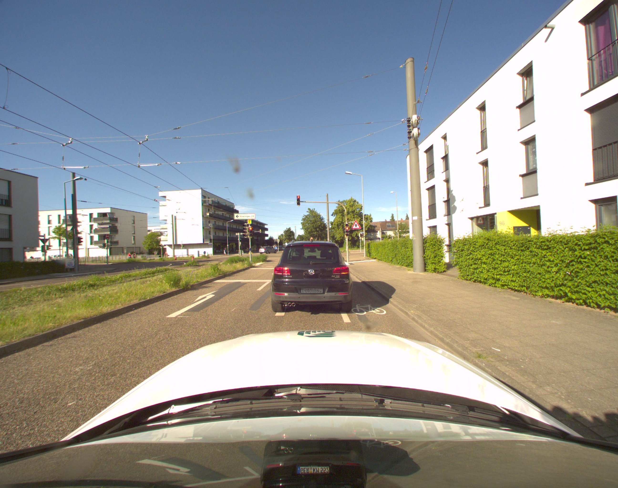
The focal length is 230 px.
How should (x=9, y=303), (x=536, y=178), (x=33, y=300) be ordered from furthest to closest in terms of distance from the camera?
(x=536, y=178) → (x=33, y=300) → (x=9, y=303)

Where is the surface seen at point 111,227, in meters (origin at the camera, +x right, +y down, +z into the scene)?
(-51.37, -3.92, 58.99)

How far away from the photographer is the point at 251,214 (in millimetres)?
19660

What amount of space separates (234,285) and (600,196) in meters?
12.3

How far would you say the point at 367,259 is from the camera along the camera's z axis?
20.7m

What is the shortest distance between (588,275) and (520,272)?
61.2 inches

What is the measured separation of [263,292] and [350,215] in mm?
43157

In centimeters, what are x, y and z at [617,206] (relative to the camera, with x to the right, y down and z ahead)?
(869, -102, 661)

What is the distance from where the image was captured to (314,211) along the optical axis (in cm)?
6914

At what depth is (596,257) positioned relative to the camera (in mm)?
4294

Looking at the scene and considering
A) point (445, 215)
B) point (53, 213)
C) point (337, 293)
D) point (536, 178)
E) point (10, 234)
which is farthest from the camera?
point (53, 213)

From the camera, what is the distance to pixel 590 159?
7365 millimetres

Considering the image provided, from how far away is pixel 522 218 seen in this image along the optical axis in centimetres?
1037

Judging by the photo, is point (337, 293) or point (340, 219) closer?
point (337, 293)

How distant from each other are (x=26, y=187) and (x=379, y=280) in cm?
3209

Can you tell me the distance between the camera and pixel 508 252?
6.15m

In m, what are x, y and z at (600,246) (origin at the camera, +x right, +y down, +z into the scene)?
(5.24, 0.06, 4.22)

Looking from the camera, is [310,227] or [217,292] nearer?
[217,292]

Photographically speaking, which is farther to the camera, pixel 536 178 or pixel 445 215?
pixel 445 215

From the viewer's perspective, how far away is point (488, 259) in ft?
22.8

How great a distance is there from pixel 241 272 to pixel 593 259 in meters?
13.2

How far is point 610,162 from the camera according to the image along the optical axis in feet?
22.6

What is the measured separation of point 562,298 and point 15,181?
36.0m
